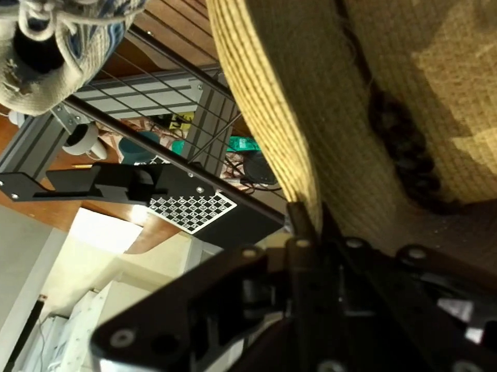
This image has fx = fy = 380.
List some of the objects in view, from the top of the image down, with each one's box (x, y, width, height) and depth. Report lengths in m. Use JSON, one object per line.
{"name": "black white checkered board", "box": [149, 192, 88, 43], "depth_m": 1.136}
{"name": "white paper sheet", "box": [68, 208, 75, 46], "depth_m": 1.409}

